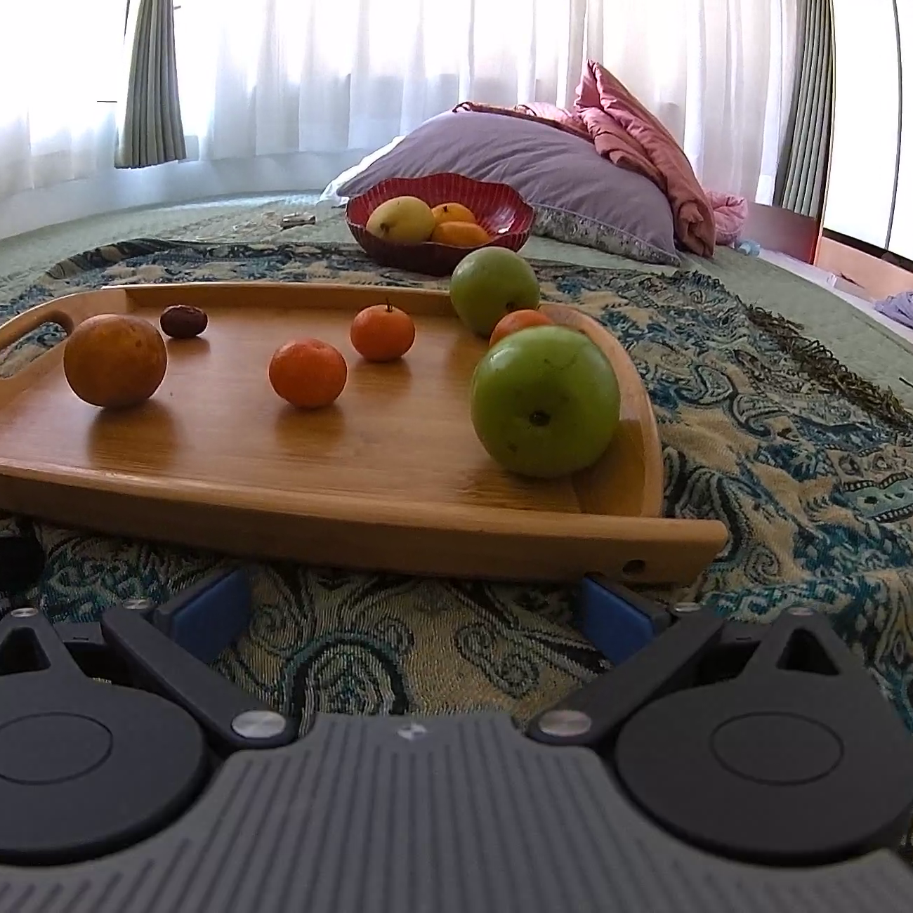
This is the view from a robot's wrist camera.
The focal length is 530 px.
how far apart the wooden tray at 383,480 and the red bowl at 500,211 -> Around 0.501 meters, point to point.
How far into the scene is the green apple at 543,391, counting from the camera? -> The depth is 0.172 meters.
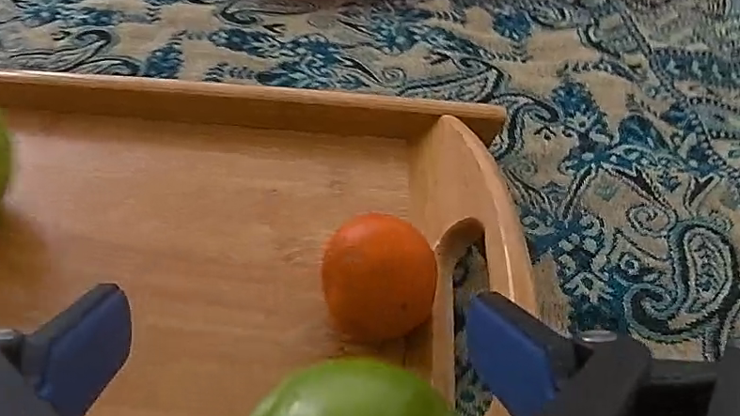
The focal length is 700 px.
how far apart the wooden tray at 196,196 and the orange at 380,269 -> Around 0.101 meters, point to point.
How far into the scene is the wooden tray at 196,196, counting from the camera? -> The depth is 0.283 meters.
